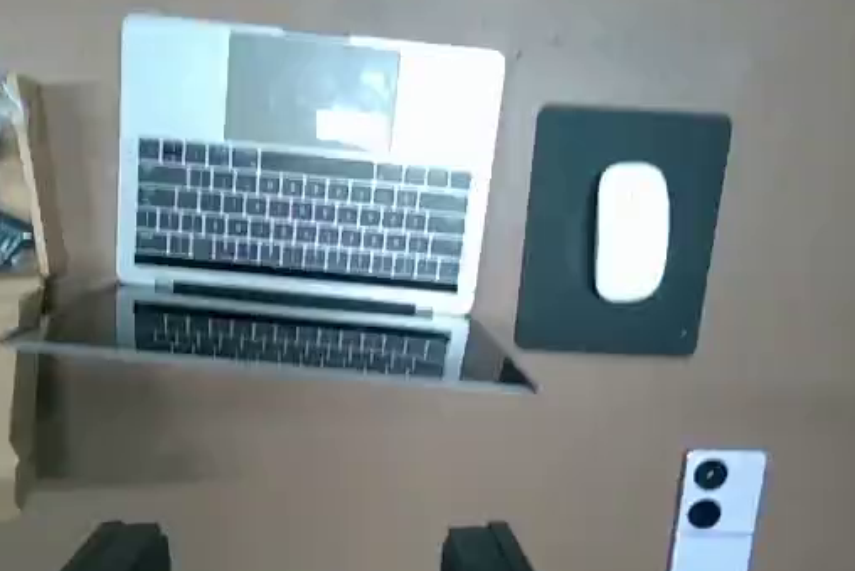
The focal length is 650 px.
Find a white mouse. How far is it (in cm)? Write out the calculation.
Pixel: (630, 228)
Edges: (631, 162), (631, 302)
Apparent size = 302 - 162 = 140 px
Physical size ≈ 11.5 cm
Distance from the camera = focal length × physical size / apparent size = 650 × 11.5 / 140 = 53.4 cm
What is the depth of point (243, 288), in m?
0.554
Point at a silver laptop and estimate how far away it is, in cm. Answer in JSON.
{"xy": [310, 202], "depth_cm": 53.9}
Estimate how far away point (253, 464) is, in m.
0.591
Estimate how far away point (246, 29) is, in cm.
51.0
